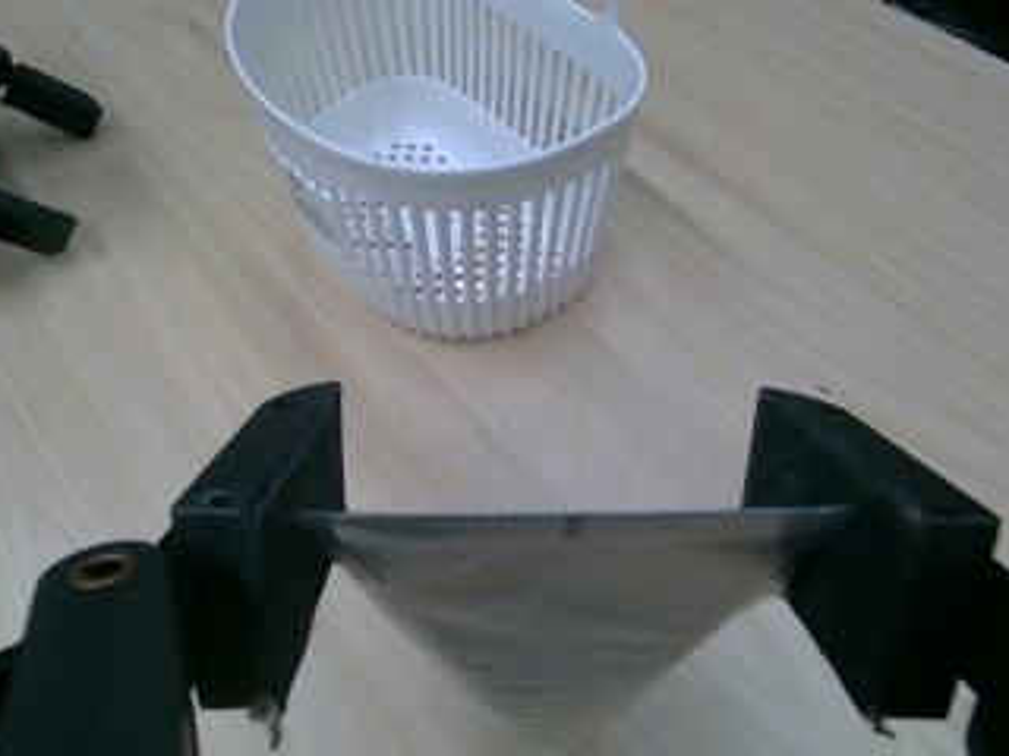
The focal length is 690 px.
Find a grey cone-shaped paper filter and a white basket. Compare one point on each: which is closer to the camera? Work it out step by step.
Grey cone-shaped paper filter: pixel (556, 606), depth ≈ 7.6 cm
White basket: pixel (449, 105), depth ≈ 33.8 cm
Depths: 7.6 < 33.8
Closer: grey cone-shaped paper filter
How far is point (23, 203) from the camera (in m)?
0.30
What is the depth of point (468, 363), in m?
0.29
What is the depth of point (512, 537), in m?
0.07
